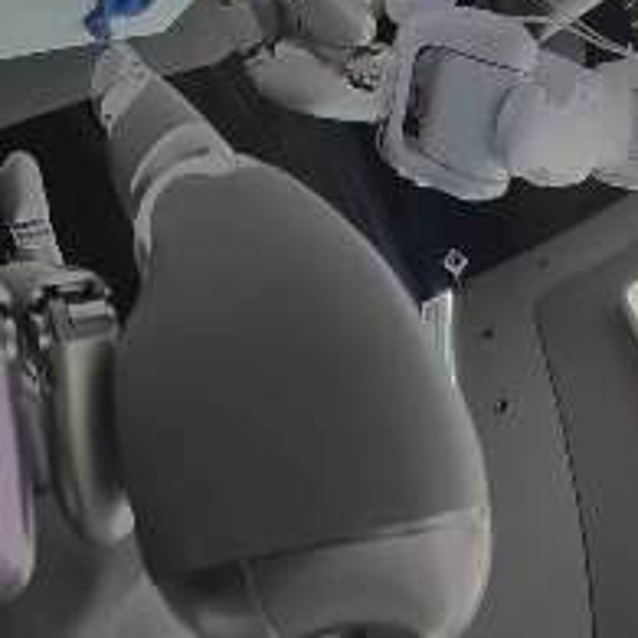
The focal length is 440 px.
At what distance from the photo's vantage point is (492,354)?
252.4 cm

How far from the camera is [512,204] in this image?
2.901m

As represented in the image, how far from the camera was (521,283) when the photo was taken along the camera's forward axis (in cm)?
278.4

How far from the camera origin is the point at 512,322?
8.508 ft

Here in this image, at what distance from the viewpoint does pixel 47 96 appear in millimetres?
356

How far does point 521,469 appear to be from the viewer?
6.201 feet

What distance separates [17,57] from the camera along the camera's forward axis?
0.257 metres

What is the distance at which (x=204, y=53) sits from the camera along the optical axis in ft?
2.186
